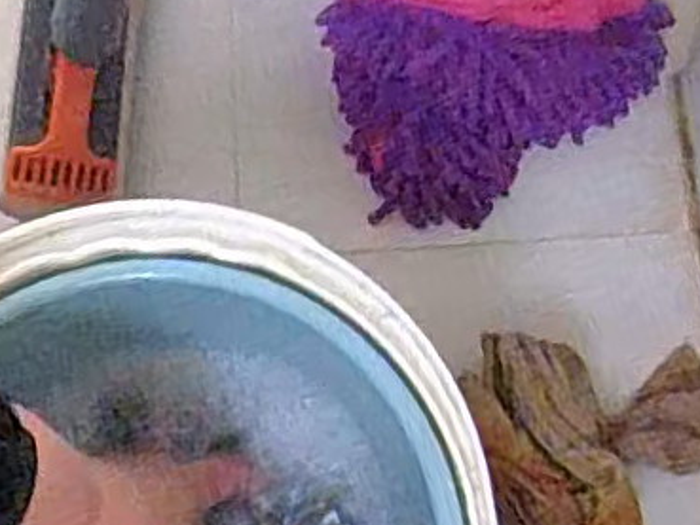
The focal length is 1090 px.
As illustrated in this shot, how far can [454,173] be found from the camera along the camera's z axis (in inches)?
21.82

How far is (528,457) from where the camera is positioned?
514mm

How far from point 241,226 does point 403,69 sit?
0.17m

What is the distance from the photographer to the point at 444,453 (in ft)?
1.29

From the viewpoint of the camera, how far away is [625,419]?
0.55 metres

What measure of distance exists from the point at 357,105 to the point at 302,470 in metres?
0.18

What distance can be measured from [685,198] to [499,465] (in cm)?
18.6

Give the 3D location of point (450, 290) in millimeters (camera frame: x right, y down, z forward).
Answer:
(54, 15, 585)

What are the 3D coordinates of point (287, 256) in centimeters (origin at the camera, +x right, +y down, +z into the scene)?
(-2.3, -0.2, 40.6)

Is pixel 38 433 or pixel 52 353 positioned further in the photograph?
pixel 52 353

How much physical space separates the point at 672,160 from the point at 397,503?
9.58 inches

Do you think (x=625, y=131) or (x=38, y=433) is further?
(x=625, y=131)

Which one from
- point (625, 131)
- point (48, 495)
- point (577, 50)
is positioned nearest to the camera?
point (48, 495)

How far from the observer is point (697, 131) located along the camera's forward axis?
0.59 m

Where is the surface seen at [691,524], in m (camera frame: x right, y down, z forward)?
(0.169, 0.130, 0.550)

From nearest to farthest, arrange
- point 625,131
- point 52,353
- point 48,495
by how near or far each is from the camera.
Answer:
point 48,495, point 52,353, point 625,131

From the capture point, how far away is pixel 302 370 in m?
0.49

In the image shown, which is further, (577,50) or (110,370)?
(577,50)

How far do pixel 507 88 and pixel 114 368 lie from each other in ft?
0.76

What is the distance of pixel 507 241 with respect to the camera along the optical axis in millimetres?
588

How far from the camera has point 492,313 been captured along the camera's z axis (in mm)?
584

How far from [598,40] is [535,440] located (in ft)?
0.65

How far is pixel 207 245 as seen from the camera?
407 millimetres
